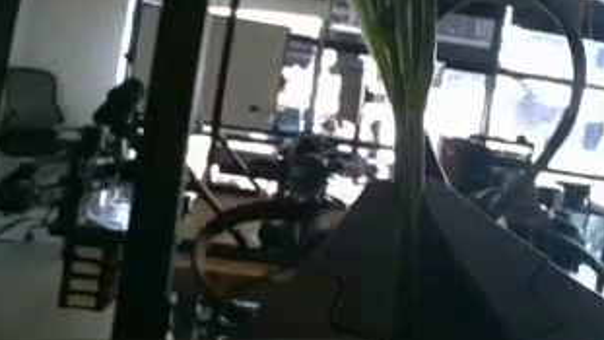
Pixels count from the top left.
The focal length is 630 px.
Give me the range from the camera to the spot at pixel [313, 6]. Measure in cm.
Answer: 488.4
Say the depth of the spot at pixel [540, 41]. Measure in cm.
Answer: 475.3
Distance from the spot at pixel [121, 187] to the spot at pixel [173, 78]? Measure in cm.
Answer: 134.0
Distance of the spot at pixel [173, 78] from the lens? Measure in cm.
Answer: 52.8
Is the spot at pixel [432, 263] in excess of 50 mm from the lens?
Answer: yes
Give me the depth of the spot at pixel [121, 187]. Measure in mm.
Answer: 1805
